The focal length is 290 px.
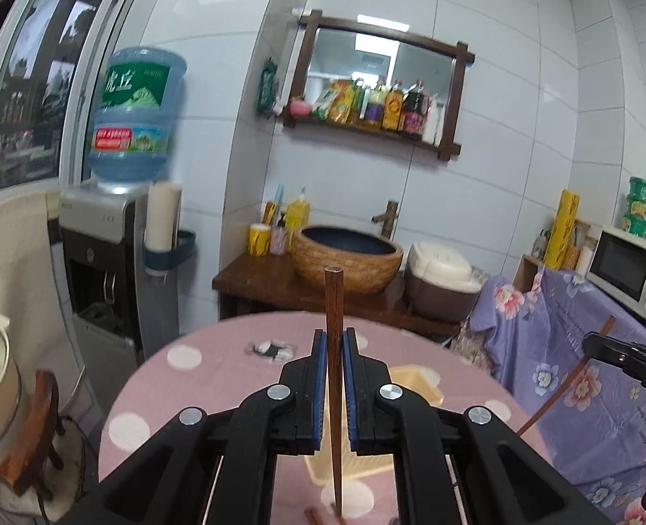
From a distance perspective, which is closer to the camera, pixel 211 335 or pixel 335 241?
pixel 211 335

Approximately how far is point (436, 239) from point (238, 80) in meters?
1.01

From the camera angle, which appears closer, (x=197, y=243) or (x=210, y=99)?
(x=210, y=99)

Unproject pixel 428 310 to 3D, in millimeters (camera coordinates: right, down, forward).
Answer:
(310, 141, 796)

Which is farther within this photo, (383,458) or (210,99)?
(210,99)

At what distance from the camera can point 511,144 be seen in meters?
1.02

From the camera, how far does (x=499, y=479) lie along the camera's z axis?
4.0cm

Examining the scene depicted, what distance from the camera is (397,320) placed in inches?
31.83

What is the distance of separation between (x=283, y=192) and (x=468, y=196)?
81.7 cm

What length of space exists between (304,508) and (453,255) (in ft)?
2.64

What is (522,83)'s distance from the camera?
2.975 ft

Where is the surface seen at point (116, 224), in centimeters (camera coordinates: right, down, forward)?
(-50.5, -9.4, 56.0)

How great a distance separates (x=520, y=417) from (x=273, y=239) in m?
1.00

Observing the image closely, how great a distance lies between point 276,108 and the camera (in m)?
0.86

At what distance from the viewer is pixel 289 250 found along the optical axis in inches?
44.61

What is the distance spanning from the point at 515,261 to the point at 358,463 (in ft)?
4.28

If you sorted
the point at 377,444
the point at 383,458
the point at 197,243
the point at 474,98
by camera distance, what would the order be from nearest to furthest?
the point at 377,444 → the point at 383,458 → the point at 197,243 → the point at 474,98

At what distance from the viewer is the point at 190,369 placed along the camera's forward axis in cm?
45.7

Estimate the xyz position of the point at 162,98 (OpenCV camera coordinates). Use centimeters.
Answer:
(-43.7, -43.9, 58.5)

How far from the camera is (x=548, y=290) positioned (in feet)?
3.05

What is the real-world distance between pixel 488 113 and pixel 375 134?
55.7 centimetres

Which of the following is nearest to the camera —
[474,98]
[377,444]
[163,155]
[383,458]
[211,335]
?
[377,444]

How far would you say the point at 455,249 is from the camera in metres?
1.21
